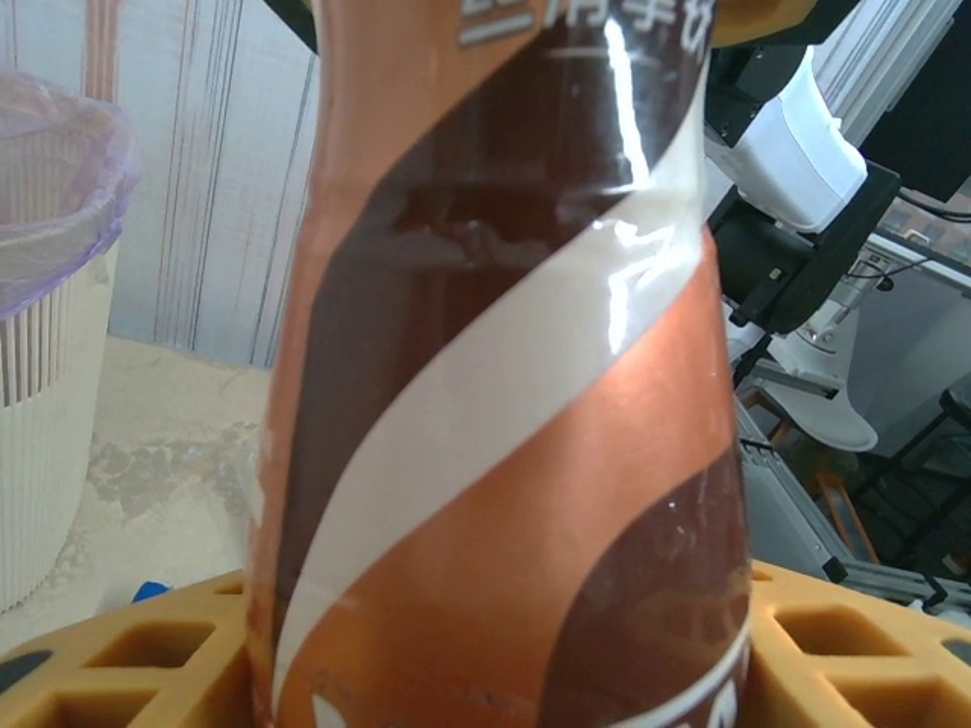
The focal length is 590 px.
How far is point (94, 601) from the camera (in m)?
0.435
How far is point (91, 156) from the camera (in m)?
0.415
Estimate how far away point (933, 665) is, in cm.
5.8
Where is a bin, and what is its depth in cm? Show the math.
Pixel: (65, 144)
Endpoints: (67, 93), (67, 534)
Size in the image = 534 - 93 = 441 px
True size ≈ 31.1 cm
Distance from the camera = focal length · true size / size in the image = 590 · 31.1 / 441 = 41.6 cm
